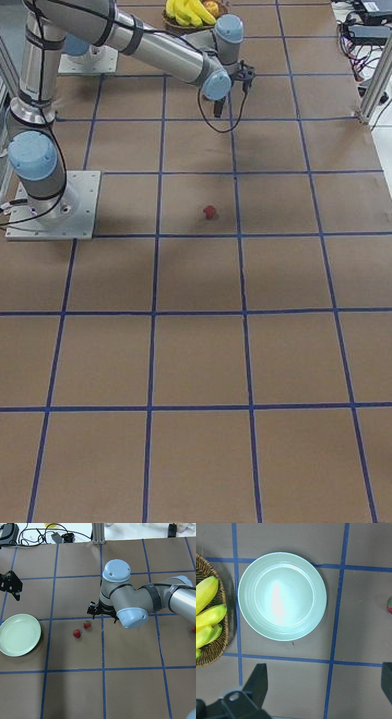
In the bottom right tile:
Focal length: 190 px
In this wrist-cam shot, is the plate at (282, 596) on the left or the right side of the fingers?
Relative to the end effector, the plate at (282, 596) falls on the left.
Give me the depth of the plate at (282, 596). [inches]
The photo places the plate at (282, 596) at a depth of 17.4 inches.
